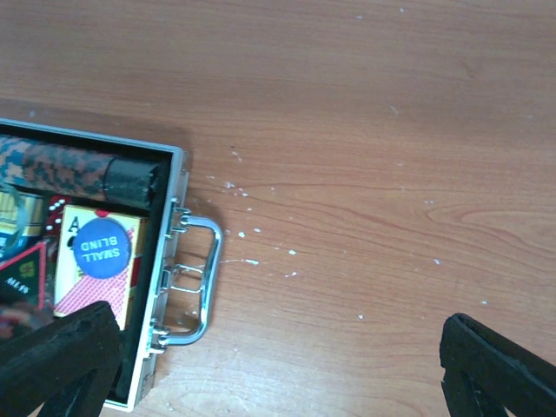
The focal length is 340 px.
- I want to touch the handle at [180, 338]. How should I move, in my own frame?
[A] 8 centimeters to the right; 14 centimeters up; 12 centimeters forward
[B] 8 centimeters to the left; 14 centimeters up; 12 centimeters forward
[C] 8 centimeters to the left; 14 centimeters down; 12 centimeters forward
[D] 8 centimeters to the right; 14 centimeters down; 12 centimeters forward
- [C] 8 centimeters to the left; 14 centimeters down; 12 centimeters forward
